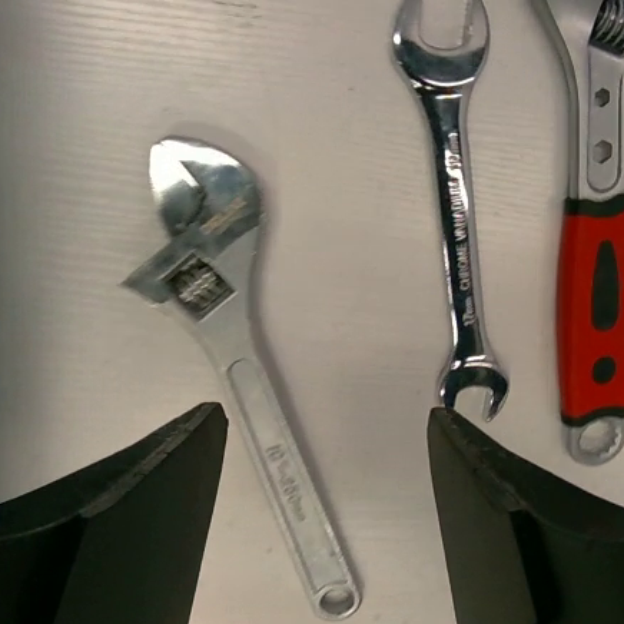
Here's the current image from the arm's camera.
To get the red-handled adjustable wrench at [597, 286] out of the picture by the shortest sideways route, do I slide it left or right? right
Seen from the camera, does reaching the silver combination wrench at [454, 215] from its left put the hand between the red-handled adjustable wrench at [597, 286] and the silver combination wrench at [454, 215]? no
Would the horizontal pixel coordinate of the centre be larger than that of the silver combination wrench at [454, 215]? no
